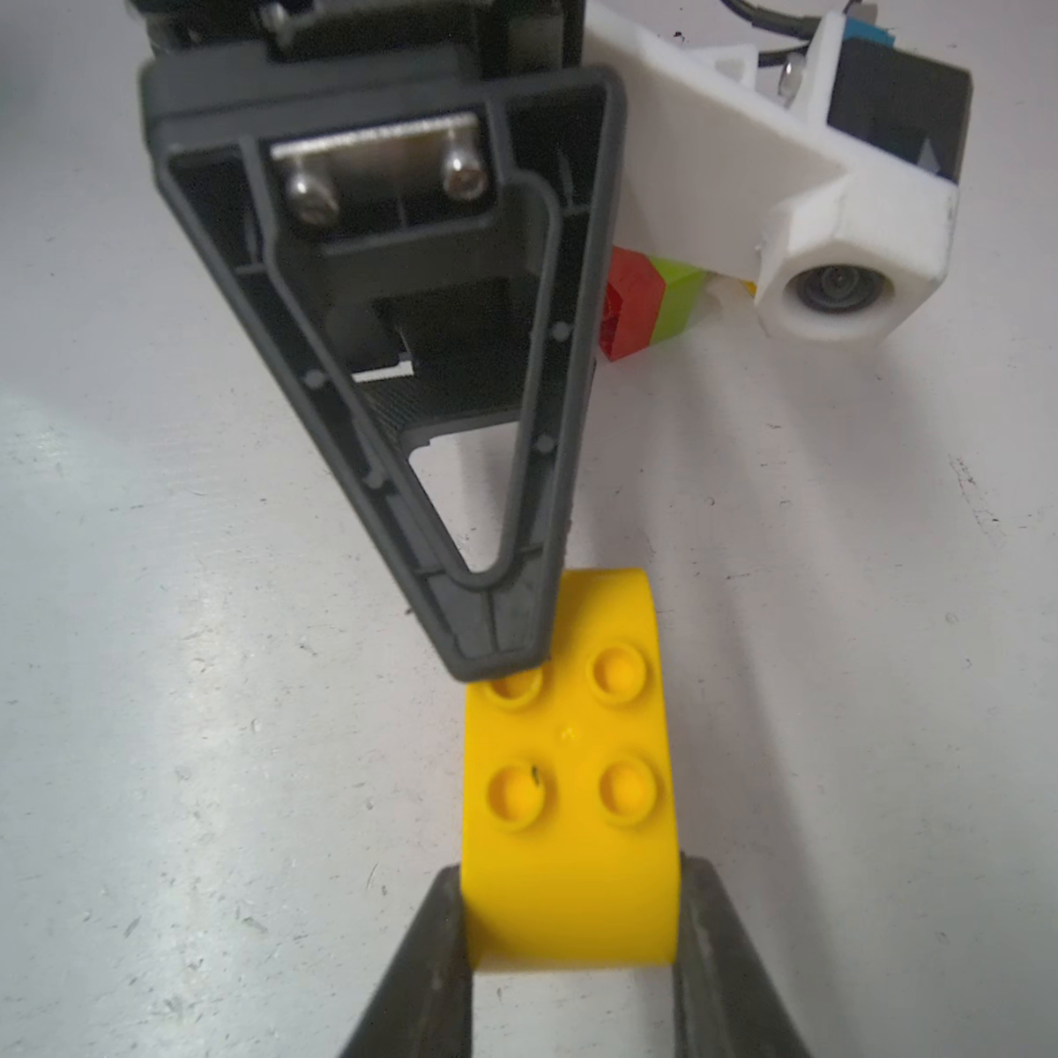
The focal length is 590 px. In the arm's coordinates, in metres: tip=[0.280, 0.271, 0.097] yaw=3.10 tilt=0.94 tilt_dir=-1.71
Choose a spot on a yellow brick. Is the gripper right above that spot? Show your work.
Yellow brick: pixel (570, 796)
Going straight down, the gripper lands at: (551, 889)
Gap right in the image ≈ 0.001 m
Gap up in the image ≈ 0.011 m
Image right, in the arm's axes = (cos(yaw), sin(yaw)) = (cos(3.10), sin(3.10)) = (-0.999, 0.042)
Image up, in the arm's axes = (-sin(yaw), cos(yaw)) = (-0.042, -0.999)
Move = gap right × image right + gap up × image up = 0.001 × (-0.999, 0.042) + 0.011 × (-0.042, -0.999) = (-0.001, -0.011) m
Target = tip + move = (0.280, 0.271) + (-0.001, -0.011) = (0.279, 0.260) m
Length of the move = √((-0.001)² + (-0.011)²) = 0.011 m
Lined up (within 0.02 m)? 0.011 < 0.02, so yes
